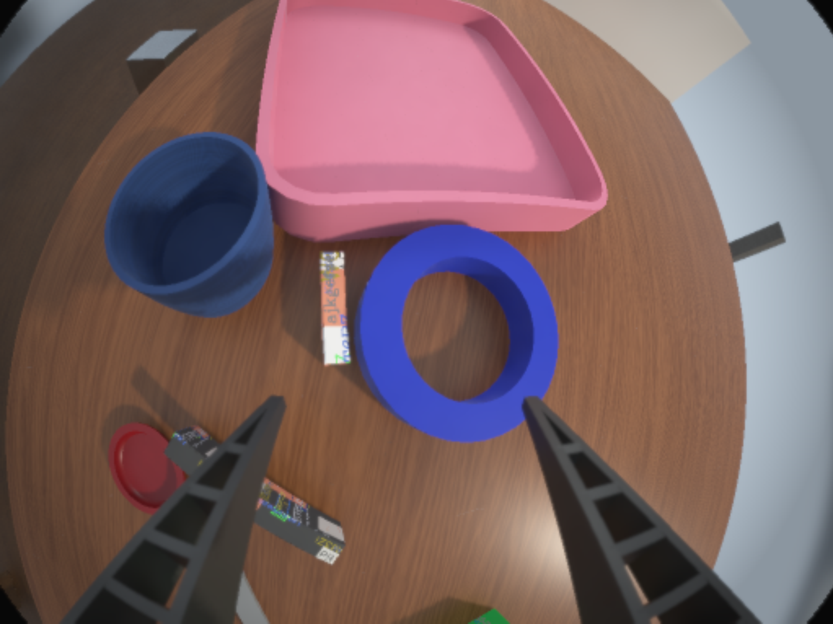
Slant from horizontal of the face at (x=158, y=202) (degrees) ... 87
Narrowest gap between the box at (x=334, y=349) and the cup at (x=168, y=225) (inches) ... 1
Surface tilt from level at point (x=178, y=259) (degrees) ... 0
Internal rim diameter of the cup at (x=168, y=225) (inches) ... 3
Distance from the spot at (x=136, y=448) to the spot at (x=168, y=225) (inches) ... 5
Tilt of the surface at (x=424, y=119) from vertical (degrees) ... 90
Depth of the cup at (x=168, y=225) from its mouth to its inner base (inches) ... 2
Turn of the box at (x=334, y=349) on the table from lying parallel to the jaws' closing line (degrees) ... 84
